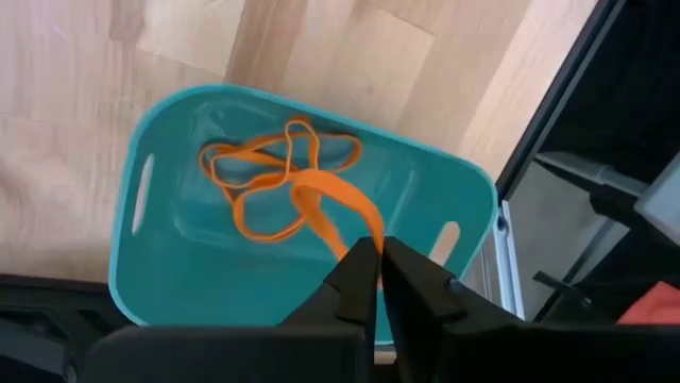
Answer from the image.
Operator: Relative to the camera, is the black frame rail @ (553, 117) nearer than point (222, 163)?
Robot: no
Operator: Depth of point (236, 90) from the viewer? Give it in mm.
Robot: 114 mm
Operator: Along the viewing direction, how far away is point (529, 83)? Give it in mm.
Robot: 209 mm
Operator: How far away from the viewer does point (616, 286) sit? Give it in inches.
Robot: 60.2 in
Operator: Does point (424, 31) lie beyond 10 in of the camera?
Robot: no
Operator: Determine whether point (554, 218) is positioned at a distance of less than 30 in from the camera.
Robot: no
